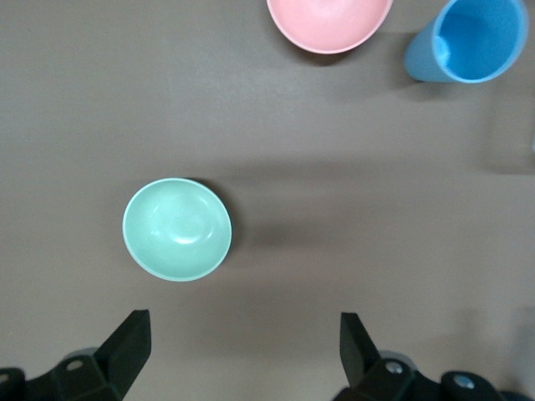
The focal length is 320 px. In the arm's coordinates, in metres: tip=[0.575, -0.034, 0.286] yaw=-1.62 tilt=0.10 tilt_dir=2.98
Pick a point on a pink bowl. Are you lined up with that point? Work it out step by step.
Pink bowl: pixel (326, 27)
Going straight down, the gripper lands at: (261, 199)
Error right in the picture ~ 0.080 m
Error up in the picture ~ 0.212 m
Picture right, in the arm's axes = (cos(yaw), sin(yaw)) = (cos(-1.62), sin(-1.62)) = (-0.049, -0.999)
Picture up, in the arm's axes = (-sin(yaw), cos(yaw)) = (0.999, -0.049)
Move = error right * picture right + error up * picture up = 0.080 * (-0.049, -0.999) + 0.212 * (0.999, -0.049) = (0.208, -0.090) m
Target = tip + move = (0.575, -0.034) + (0.208, -0.090) = (0.783, -0.124) m
Distance to move = sqrt(0.208**2 + (-0.090)**2) = 0.227 m
Lined up (within 0.02 m)? 0.227 >= 0.02, so no
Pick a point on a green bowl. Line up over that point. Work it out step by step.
Green bowl: pixel (177, 229)
Going straight down, the gripper lands at: (261, 199)
Error right in the picture ~ -0.118 m
Error up in the picture ~ -0.041 m
Picture right, in the arm's axes = (cos(yaw), sin(yaw)) = (cos(-1.62), sin(-1.62)) = (-0.049, -0.999)
Picture up, in the arm's axes = (-sin(yaw), cos(yaw)) = (0.999, -0.049)
Move = error right * picture right + error up * picture up = -0.118 * (-0.049, -0.999) + (-0.041) * (0.999, -0.049) = (-0.035, 0.120) m
Target = tip + move = (0.575, -0.034) + (-0.035, 0.120) = (0.540, 0.086) m
Distance to move = sqrt((-0.035)**2 + 0.120**2) = 0.125 m
Lined up already (within 0.02 m)? 0.125 >= 0.02, so no
